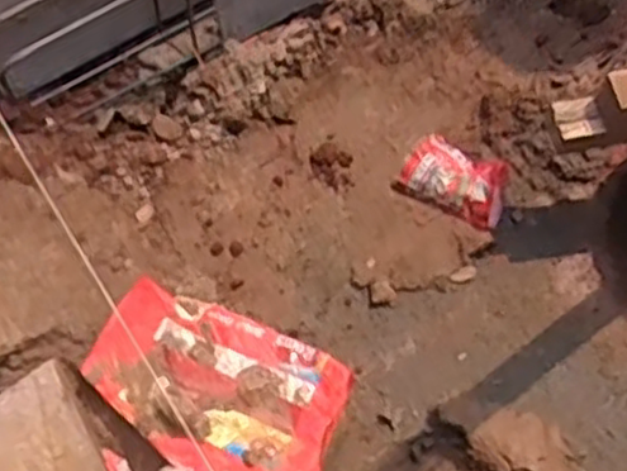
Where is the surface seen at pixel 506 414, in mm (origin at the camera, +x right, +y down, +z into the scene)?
(156, 146, 714)

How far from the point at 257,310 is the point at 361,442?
0.149 metres

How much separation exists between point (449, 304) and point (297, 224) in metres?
0.158

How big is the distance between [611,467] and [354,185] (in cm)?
33.6

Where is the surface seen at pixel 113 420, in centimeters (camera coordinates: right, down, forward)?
(-17.6, 16.3, 78.1)

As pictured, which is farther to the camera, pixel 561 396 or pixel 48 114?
pixel 48 114

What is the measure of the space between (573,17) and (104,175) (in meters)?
0.486

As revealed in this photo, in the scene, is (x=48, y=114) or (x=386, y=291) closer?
(x=386, y=291)

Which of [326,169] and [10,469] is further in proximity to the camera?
[326,169]

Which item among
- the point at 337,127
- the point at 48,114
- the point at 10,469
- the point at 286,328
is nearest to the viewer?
the point at 10,469

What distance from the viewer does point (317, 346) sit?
2.531 ft

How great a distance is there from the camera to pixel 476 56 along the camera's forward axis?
0.884 metres

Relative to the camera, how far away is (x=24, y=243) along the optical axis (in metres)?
0.826

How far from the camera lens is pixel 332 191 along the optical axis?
83.4 centimetres

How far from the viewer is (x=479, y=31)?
891 mm

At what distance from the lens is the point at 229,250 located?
810 mm

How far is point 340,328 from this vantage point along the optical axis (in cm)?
77.9

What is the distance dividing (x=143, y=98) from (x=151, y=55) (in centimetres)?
7.8

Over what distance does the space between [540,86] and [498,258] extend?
178mm

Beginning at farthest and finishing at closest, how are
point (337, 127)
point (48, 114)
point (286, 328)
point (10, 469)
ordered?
point (48, 114) → point (337, 127) → point (286, 328) → point (10, 469)

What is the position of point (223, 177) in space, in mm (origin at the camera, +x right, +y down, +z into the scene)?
(-84, -53, 841)

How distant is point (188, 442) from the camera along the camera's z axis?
73.5 cm

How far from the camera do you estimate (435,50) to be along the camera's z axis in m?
0.889
